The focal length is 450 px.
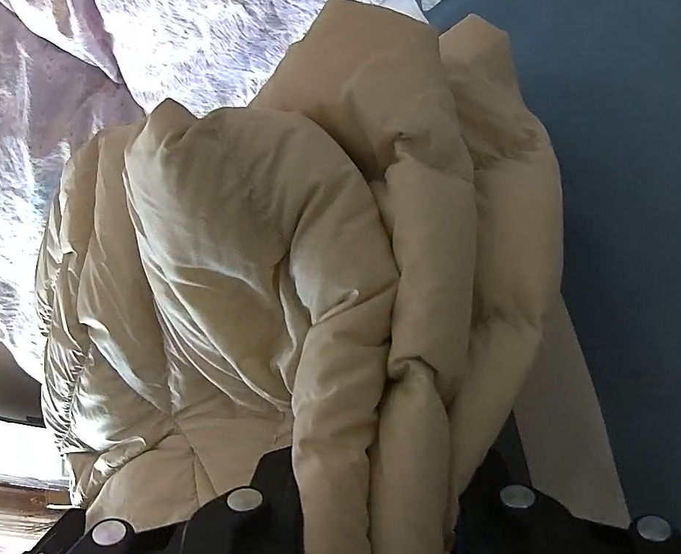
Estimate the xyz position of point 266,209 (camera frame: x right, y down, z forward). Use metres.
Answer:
(-0.017, -0.015, 0.101)

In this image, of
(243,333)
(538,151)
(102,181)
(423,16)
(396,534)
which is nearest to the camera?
(396,534)

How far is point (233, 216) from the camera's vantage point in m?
0.10

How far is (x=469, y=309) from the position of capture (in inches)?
3.30

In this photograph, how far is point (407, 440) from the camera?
0.07 m

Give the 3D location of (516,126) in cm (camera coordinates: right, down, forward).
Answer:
(4.0, -3.5, 9.5)

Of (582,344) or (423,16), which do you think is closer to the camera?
(582,344)

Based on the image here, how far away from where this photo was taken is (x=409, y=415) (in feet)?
0.25

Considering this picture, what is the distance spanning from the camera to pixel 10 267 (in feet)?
1.68

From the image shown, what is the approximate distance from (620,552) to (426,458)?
0.04m

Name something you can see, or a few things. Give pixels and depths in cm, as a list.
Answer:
- bunched jacket [309, 277]: 9.4 cm

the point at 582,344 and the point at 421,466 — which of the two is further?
the point at 582,344

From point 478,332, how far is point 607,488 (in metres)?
0.07

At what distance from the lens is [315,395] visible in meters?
0.08

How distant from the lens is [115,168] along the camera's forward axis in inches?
6.11

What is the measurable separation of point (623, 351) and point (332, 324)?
8.3cm

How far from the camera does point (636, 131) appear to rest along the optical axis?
11.7 cm

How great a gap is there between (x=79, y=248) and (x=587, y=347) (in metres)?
0.19
